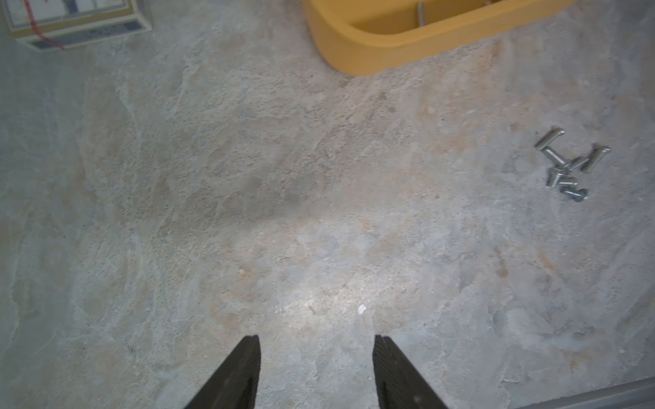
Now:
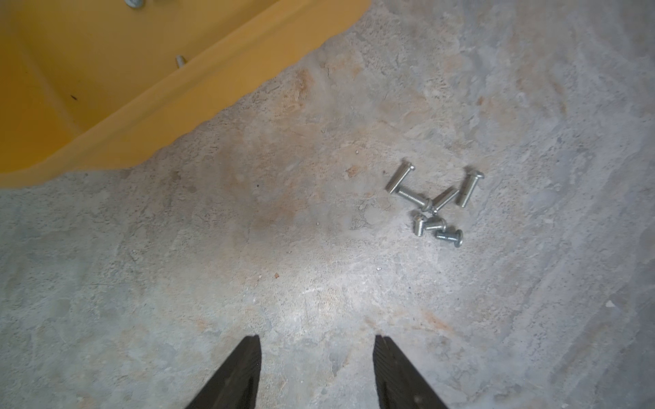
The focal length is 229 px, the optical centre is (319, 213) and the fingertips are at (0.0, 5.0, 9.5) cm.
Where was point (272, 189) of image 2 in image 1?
[452, 125]
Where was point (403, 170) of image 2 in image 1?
[553, 134]
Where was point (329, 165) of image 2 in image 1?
[499, 117]
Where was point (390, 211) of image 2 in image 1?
[533, 164]
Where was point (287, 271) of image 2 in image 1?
[446, 195]
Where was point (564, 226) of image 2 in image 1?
[650, 206]
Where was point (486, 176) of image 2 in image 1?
[606, 154]
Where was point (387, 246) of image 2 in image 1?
[525, 191]
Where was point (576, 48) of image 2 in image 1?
out of view
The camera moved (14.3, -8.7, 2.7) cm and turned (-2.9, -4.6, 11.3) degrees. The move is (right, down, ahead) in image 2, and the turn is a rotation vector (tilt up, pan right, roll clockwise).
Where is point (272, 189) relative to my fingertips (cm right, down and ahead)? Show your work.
Match in image 1: (452, 125)
Lens distortion: small
With the camera's turn undone = (452, 125) rotated by (2.9, 4.6, -11.3) degrees = (458, 78)
Disparity in x = 458 − 272 = 186 px
Pixels from centre = 458 − 319 = 139 px
Depth = (focal length × move right − pixels from centre × move ahead) ÷ disparity = (229 × 14.3 − 139 × 2.7) ÷ 186 = (3274.7 − 375.3) ÷ 186 = 2899.4 ÷ 186 = 15.6 cm
Right of the camera = (x − centre x) × depth ÷ focal length = (272 − 319) × 15.6 ÷ 229 = -3.2 cm
Down from the camera = (y − centre y) × depth ÷ focal length = (189 − 213) × 15.6 ÷ 229 = -1.6 cm
From the fingertips = (right, down, depth) − fingertips = (-3.2, -1.6, 15.6) − (0.0, 5.0, 9.5) = (-3.2, -6.6, 6.1) cm
If I closed now, would that point be between the fingertips? no
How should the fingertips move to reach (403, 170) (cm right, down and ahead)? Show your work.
Match in image 1: (553, 134)
Lens distortion: small
With the camera's turn undone = (553, 134) rotated by (2.9, 4.6, -11.3) degrees = (576, 61)
Disparity in x = 576 − 403 = 173 px
Pixels from centre = 576 − 319 = 257 px
Depth = (focal length × move right − pixels from centre × move ahead) ÷ disparity = (229 × 14.3 − 257 × 2.7) ÷ 173 = (3274.7 − 693.9) ÷ 173 = 2580.8 ÷ 173 = 14.9 cm
Right of the camera ≈ 5.5 cm
Down from the camera ≈ -2.6 cm
From the fingertips = (right, down, depth) − fingertips = (5.5, -2.6, 14.9) − (0.0, 5.0, 9.5) = (5.5, -7.6, 5.4) cm
If I closed now, would that point be between the fingertips? no
